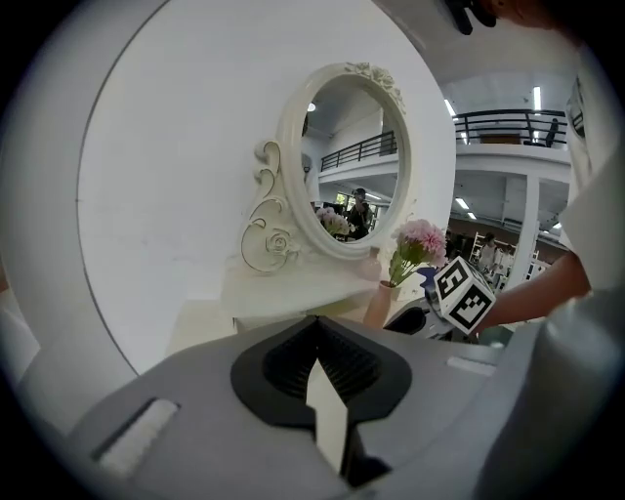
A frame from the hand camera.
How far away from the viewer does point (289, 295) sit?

Approximately 309 millimetres.

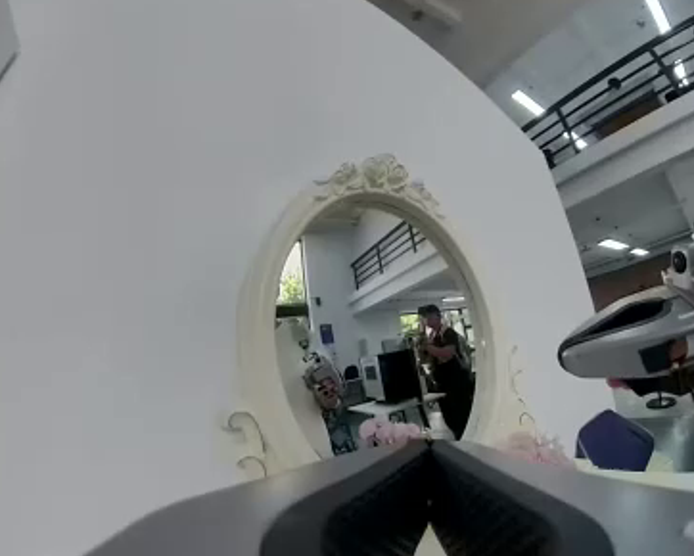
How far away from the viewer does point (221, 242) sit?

Approximately 442 millimetres.

